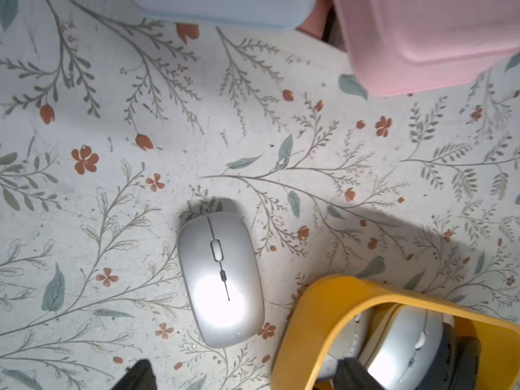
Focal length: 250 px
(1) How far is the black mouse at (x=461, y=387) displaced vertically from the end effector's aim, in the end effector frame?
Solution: down 152 mm
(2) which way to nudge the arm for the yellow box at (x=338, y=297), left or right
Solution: right
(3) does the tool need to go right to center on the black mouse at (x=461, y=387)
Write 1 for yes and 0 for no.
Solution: 1
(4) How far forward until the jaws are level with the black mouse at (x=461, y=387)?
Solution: 91 mm
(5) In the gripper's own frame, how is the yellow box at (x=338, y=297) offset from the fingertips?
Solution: right 73 mm, down 44 mm and forward 87 mm
